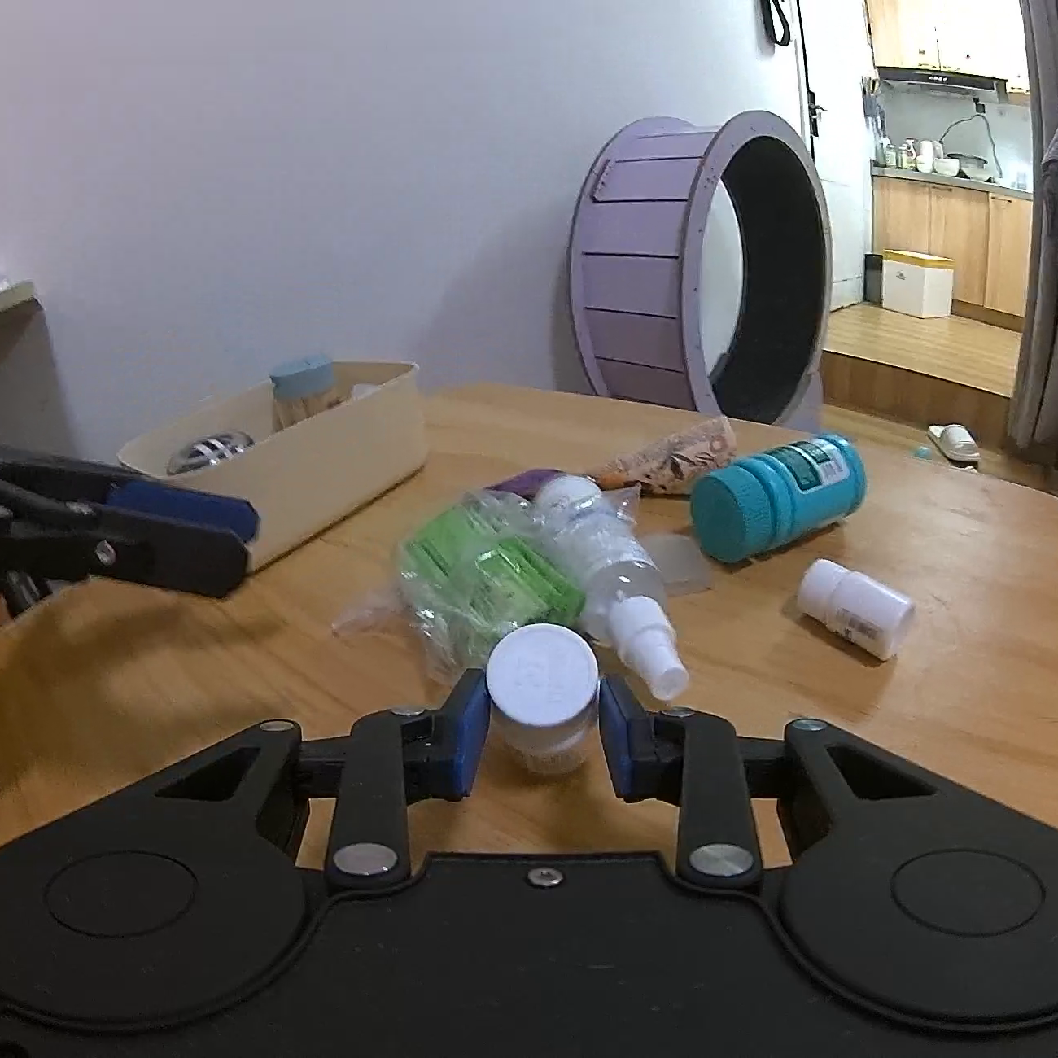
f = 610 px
Query: To decrease the gap between the small white bottle at (854,607) and the white cap at (543,676) by moving only the small white bottle at (854,607), do I sweep it left or right in the image?
Result: Left.
Query: To make 'the white cap at (543,676) is ___ the camera than the small white bottle at (854,607)' true, which would you put in the blank, farther from or closer to?
Result: Closer to.
Query: If things can only be pushed leftward in the camera's view, which of the small white bottle at (854,607) or the spray bottle at (627,587) should be pushed to widen the gap between them?
Result: The spray bottle.
Query: Imagine walking toward the camera from a point far beyond both objects along its line of sight. Which would you reach first, the teal bottle at (777,497) or the white cap at (543,676)?
Result: The teal bottle.
Query: If I poke the teal bottle at (777,497) on its left side, will it slide toward the centre of the photo?
Result: No.
Query: In pixel coordinates where y counts downward from the top row, which of the teal bottle at (777,497) or the white cap at (543,676) has the smaller y value?
Result: The teal bottle.
